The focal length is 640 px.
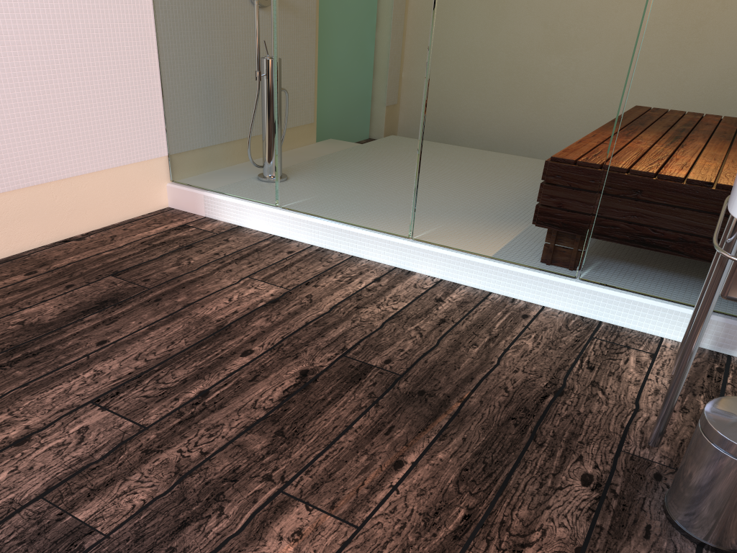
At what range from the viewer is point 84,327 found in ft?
6.87

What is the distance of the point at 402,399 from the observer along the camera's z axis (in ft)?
5.98

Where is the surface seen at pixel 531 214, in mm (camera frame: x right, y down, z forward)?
(595, -318, 2326)

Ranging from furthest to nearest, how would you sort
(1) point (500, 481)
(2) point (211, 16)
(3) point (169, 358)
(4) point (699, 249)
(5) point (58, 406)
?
(2) point (211, 16), (4) point (699, 249), (3) point (169, 358), (5) point (58, 406), (1) point (500, 481)

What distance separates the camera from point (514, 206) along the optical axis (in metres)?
2.35

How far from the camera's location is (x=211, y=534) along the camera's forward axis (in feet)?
4.44

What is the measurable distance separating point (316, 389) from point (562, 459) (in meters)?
0.70

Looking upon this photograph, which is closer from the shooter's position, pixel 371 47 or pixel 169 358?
pixel 169 358

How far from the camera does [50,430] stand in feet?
5.30

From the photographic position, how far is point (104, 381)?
5.97ft

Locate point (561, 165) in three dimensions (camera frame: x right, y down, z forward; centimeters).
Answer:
(66, -47, 220)

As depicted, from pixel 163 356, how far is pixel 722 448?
4.94ft

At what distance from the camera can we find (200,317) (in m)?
2.20

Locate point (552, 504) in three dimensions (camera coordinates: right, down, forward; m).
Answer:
(0.43, 0.47, 1.48)

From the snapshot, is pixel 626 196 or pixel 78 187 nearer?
pixel 626 196

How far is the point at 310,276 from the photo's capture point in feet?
8.38

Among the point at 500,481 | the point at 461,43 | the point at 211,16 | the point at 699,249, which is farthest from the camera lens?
the point at 211,16

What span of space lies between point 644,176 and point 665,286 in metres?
0.39

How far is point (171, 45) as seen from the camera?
2868 millimetres

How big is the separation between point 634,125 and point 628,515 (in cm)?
123

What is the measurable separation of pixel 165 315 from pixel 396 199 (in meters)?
1.02

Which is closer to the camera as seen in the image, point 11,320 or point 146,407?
point 146,407

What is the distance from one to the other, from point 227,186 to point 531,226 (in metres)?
1.46
